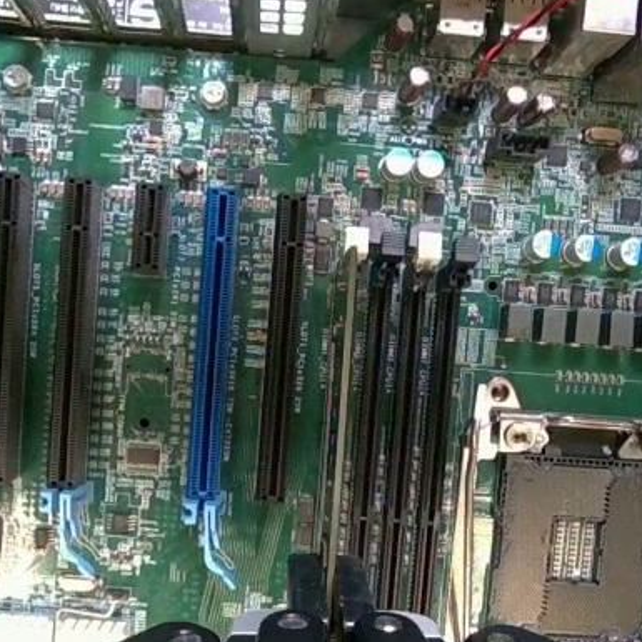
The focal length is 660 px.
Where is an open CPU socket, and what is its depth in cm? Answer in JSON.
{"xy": [574, 541], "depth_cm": 20.2}
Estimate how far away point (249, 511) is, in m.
0.200
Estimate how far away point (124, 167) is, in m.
0.194
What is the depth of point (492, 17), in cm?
18.6
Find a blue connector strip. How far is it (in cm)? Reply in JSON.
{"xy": [210, 339], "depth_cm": 19.2}
